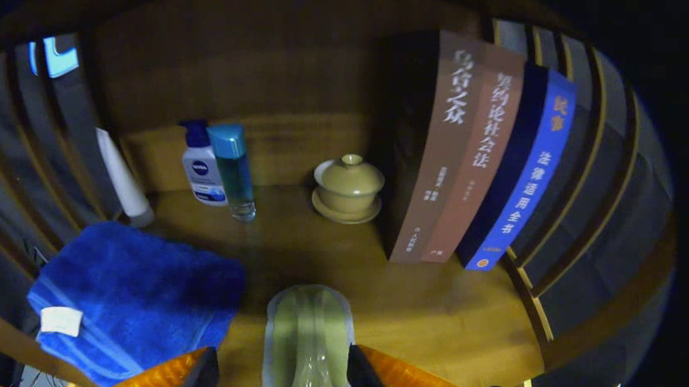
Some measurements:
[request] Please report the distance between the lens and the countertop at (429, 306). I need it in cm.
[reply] 24.1 cm
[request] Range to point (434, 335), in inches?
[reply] 8.4 in
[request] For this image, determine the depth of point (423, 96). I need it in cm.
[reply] 19.9 cm
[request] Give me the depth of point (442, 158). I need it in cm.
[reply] 20.9 cm
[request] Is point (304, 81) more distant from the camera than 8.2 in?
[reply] yes
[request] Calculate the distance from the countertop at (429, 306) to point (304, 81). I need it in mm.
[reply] 312 mm
